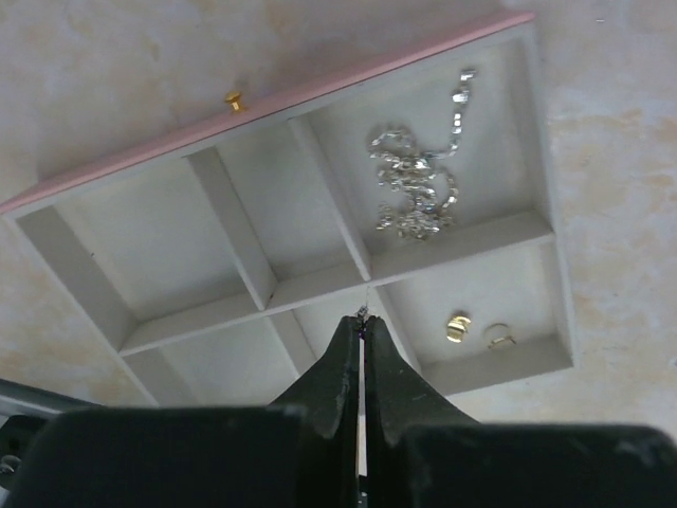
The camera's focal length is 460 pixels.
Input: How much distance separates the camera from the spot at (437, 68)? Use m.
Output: About 0.180m
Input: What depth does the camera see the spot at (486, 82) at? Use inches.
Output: About 7.2in
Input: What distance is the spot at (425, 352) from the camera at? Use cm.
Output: About 25.2cm
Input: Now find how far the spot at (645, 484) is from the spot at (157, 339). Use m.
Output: About 0.229m
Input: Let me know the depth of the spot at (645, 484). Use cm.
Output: About 2.8cm
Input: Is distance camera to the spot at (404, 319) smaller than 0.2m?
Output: No
